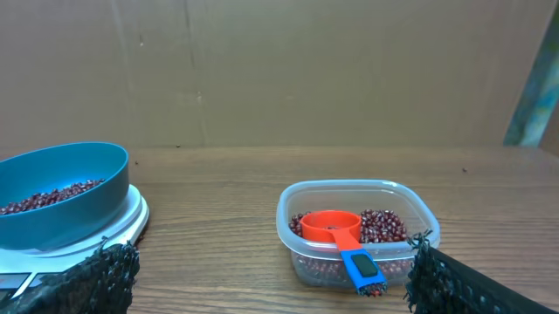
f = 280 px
- gripper advance needed to reach the white scale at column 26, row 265: 0.152 m
- end effector to the blue bowl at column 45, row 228 axial: 0.145 m
- the blue bowl lateral offset from the jaws: 0.225 m left
- Wrist image vertical direction from the tool axis for the white scale: down
